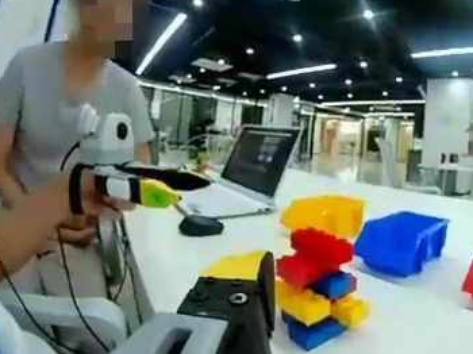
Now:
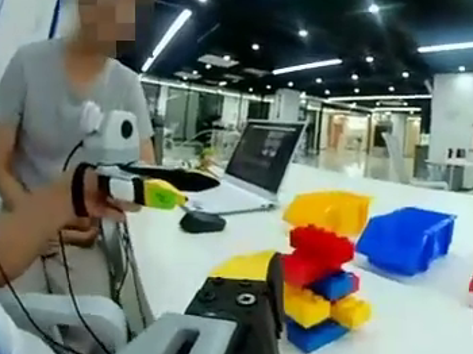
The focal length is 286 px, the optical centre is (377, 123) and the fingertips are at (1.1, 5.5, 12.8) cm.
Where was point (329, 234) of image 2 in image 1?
[328, 236]
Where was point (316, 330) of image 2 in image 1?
[317, 328]
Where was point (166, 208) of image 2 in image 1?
[161, 207]
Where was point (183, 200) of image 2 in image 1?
[177, 199]
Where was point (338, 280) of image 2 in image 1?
[338, 280]
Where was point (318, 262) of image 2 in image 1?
[318, 263]
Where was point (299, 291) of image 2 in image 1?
[300, 290]
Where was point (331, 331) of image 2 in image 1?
[331, 329]
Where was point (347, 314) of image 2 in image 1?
[347, 312]
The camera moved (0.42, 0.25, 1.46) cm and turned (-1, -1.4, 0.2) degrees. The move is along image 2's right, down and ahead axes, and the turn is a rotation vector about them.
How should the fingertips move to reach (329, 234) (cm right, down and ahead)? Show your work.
Same point in image 1: (328, 236)
Lens distortion: small
Corrected for the turn = (328, 236) rotated by (1, 1.4, -0.2) degrees = (336, 230)
Shift in x = 336 - 329 = 7 px, too small to triangulate
Depth by eye ~ 26.3 cm
Right of the camera ~ -4.8 cm
Down from the camera ~ 10.9 cm
From the fingertips = (right, down, depth) - fingertips = (-4.8, 10.9, 26.3) - (1.1, 5.5, 12.8) = (-5.9, 5.4, 13.5) cm
Would closing now pinch that exact spot? no
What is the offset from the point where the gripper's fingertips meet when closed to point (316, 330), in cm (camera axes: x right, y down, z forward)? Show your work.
Same point in image 1: (317, 328)
Lens distortion: too large to triangulate
Depth by eye ~ 22.3 cm
Right of the camera ~ -6.0 cm
Down from the camera ~ 20.5 cm
From the fingertips = (right, down, depth) - fingertips = (-6.0, 20.5, 22.3) - (1.1, 5.5, 12.8) = (-7.1, 15.0, 9.5) cm
Would closing now pinch that exact spot? no
